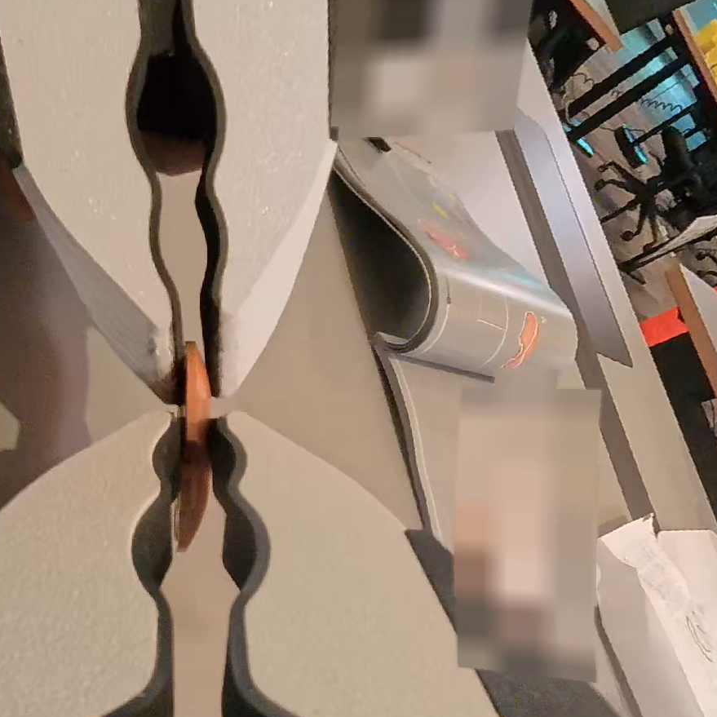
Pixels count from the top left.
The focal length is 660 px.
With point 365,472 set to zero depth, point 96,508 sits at -7.2 in.
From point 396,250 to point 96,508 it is 12.0 in.
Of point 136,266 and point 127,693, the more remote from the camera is point 136,266.
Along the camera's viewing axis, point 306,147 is 5.5 in out.
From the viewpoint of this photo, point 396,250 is 14.9 in away.
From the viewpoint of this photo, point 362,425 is 11.3 in away.
